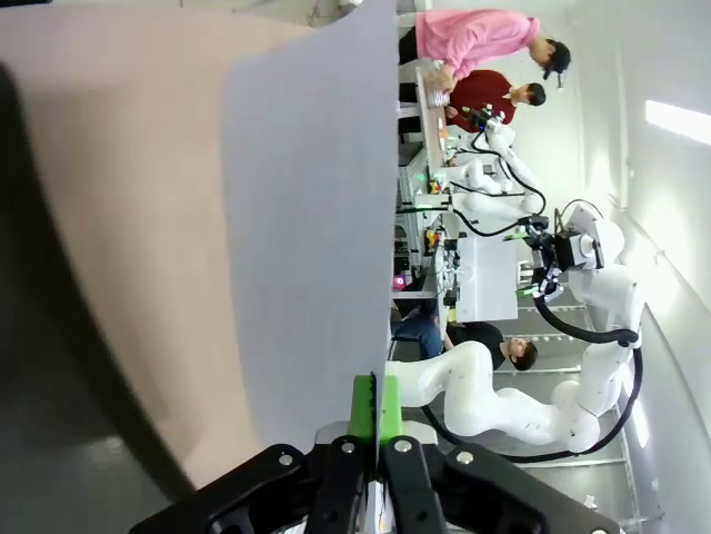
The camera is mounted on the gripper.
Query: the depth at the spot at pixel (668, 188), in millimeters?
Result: 2471 millimeters.
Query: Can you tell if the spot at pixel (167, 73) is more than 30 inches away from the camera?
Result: Nope.
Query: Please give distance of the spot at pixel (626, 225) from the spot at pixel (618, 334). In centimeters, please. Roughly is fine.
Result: 348 centimeters.
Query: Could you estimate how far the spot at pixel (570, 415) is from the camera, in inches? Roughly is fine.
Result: 35 inches.
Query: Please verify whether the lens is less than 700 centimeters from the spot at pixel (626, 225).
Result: Yep.
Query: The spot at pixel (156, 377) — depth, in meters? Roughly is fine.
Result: 0.28 meters.
